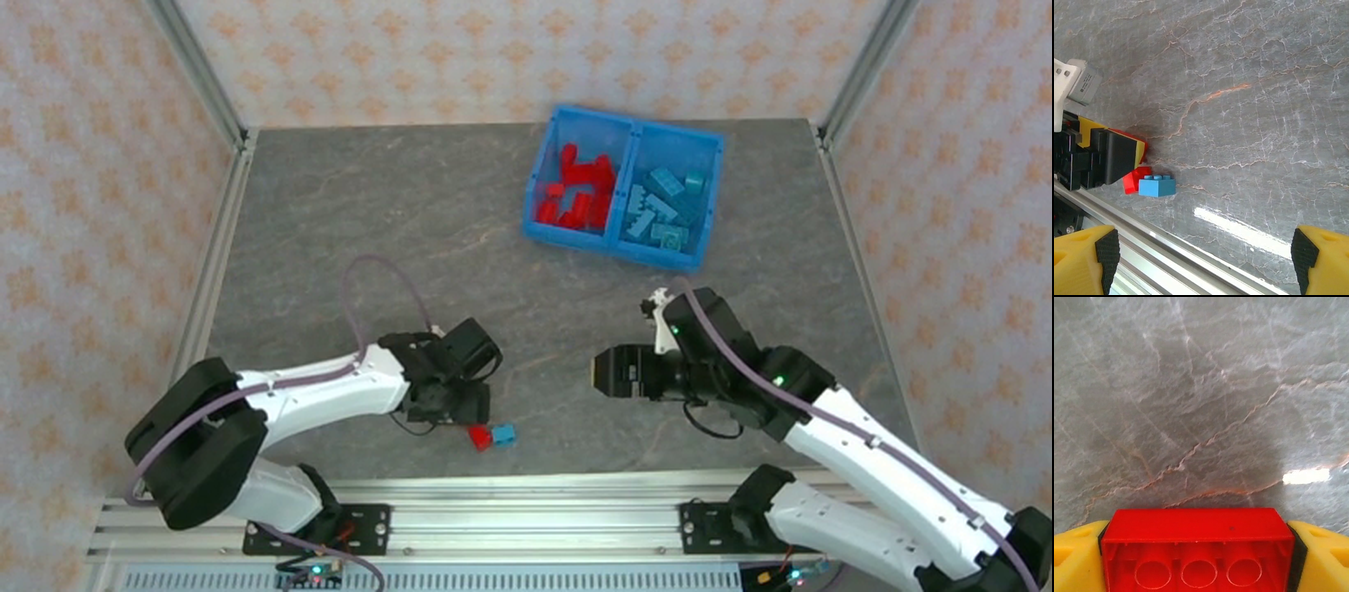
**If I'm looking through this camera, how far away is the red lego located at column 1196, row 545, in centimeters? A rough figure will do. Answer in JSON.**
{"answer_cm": 8}

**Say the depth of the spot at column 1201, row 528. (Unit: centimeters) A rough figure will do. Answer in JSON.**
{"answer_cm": 8}

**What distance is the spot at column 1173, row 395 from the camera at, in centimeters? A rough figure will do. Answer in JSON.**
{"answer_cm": 9}

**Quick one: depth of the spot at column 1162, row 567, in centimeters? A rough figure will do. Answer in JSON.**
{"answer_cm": 8}

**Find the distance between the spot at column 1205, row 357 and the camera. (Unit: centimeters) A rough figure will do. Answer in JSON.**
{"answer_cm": 9}

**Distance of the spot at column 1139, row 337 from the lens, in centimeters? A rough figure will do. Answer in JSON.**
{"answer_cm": 8}

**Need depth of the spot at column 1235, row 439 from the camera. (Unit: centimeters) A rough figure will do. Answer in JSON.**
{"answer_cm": 10}

